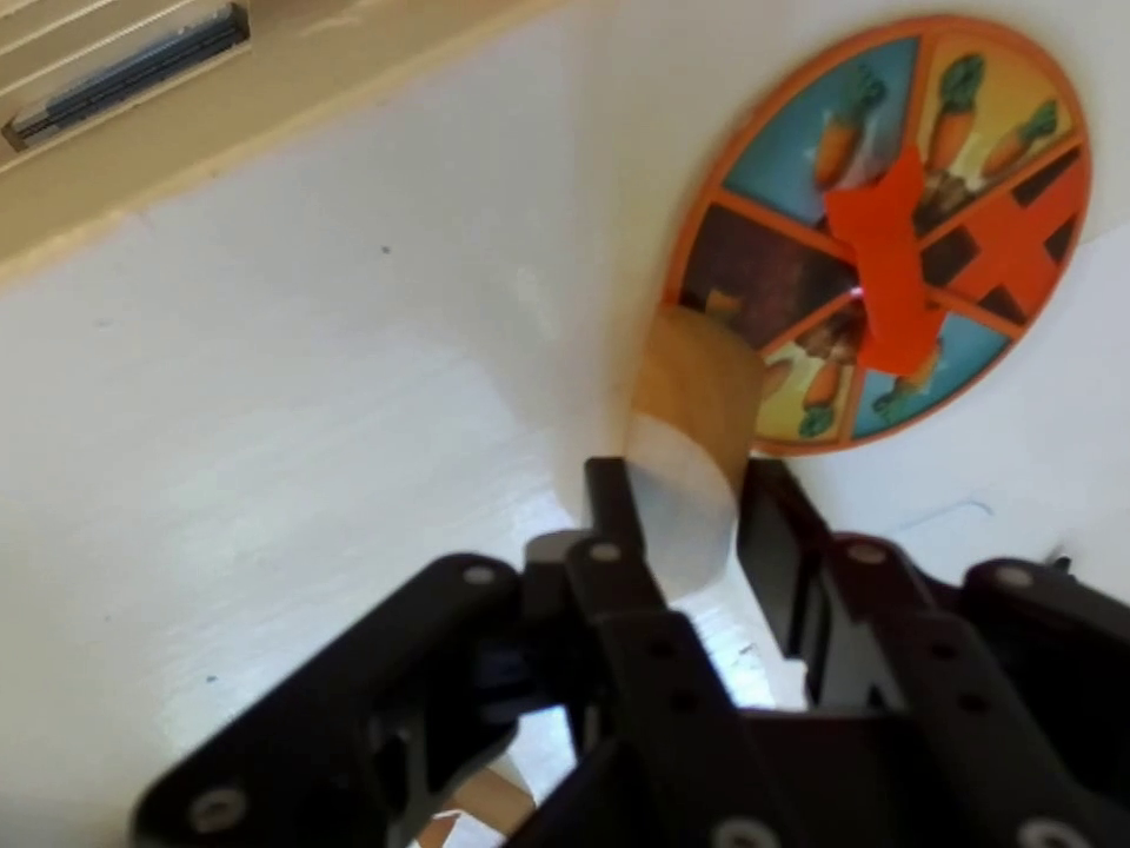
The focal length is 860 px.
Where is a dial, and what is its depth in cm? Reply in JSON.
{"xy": [777, 266], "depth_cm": 17.6}
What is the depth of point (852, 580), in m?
0.122
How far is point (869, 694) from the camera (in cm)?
10.4
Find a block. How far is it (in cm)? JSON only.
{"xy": [697, 393], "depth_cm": 16.6}
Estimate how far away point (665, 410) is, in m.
0.166
